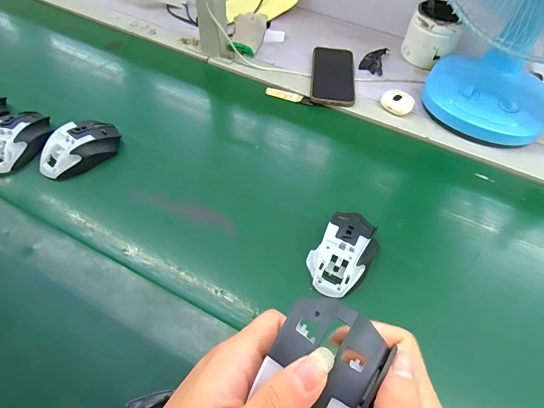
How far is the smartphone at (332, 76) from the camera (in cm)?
64.4
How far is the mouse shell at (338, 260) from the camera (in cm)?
42.5
